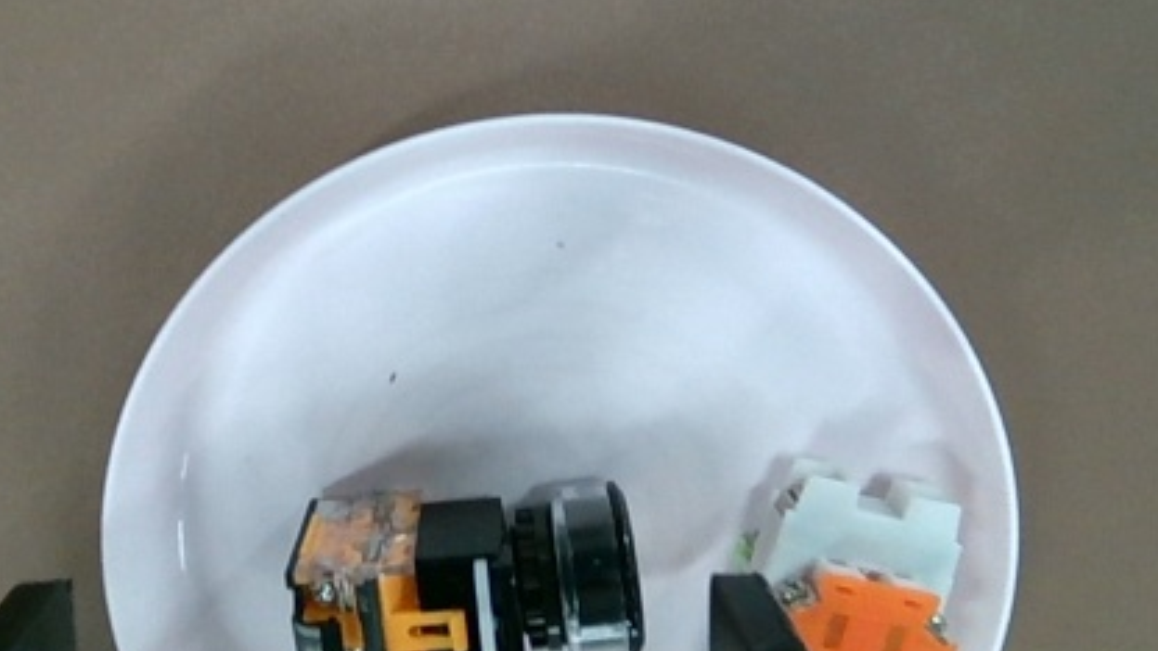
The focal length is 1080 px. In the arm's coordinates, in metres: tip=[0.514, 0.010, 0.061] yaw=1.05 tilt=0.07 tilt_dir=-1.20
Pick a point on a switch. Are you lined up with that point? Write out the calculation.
Switch: at (457, 602)
Where the gripper would land: (421, 431)
Error right in the picture ~ 0.009 m
Error up in the picture ~ -0.021 m
Picture right, in the arm's axes = (cos(yaw), sin(yaw)) = (cos(1.05), sin(1.05)) = (0.498, 0.867)
Picture up, in the arm's axes = (-sin(yaw), cos(yaw)) = (-0.867, 0.498)
Move = error right * picture right + error up * picture up = 0.009 * (0.498, 0.867) + (-0.021) * (-0.867, 0.498) = (0.023, -0.003) m
Goal = tip + move = (0.514, 0.010) + (0.023, -0.003) = (0.537, 0.007) m
Length of the move = sqrt(0.023**2 + (-0.003)**2) = 0.023 m
Lined up (within 0.02 m)? 0.023 >= 0.02, so no
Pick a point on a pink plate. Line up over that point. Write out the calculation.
Pink plate: at (288, 285)
Where the gripper would land: (421, 431)
Error right in the picture ~ -0.026 m
Error up in the picture ~ 0.033 m
Picture right, in the arm's axes = (cos(yaw), sin(yaw)) = (cos(1.05), sin(1.05)) = (0.498, 0.867)
Picture up, in the arm's axes = (-sin(yaw), cos(yaw)) = (-0.867, 0.498)
Move = error right * picture right + error up * picture up = -0.026 * (0.498, 0.867) + 0.033 * (-0.867, 0.498) = (-0.042, -0.006) m
Goal = tip + move = (0.514, 0.010) + (-0.042, -0.006) = (0.472, 0.004) m
Length of the move = sqrt((-0.042)**2 + (-0.006)**2) = 0.042 m
Lined up already (within 0.02 m)? 0.042 >= 0.02, so no
